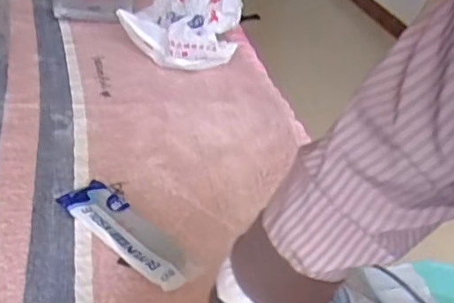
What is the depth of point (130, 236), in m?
0.986
